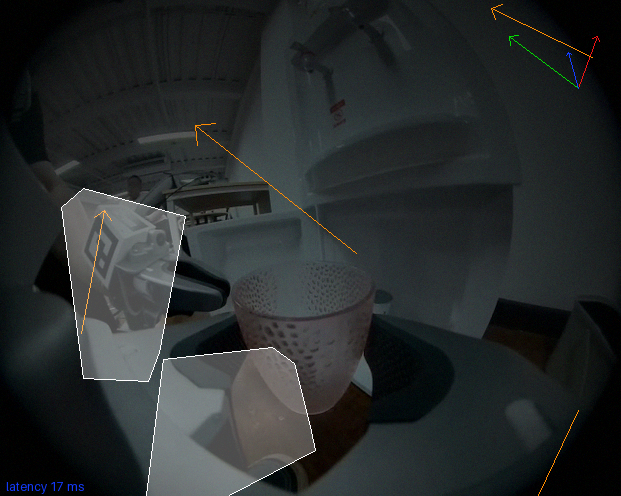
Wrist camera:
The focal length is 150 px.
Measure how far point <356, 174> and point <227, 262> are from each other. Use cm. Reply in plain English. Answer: Looks like 33.3 cm.
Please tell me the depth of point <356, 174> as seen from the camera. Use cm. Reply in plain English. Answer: The camera is 15.4 cm from point <356, 174>.
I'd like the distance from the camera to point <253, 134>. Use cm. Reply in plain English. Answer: About 181.0 cm from the camera.
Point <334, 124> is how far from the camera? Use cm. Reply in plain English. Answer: Depth: 20.5 cm.
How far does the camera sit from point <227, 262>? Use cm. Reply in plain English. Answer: Around 33.0 cm.
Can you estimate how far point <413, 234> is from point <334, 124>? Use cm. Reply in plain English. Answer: Close to 28.7 cm.
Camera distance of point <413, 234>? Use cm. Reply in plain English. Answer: It's 29.4 cm away.
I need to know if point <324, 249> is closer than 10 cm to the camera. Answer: nope
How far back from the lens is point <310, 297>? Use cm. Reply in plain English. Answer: Its depth is about 10.5 cm.
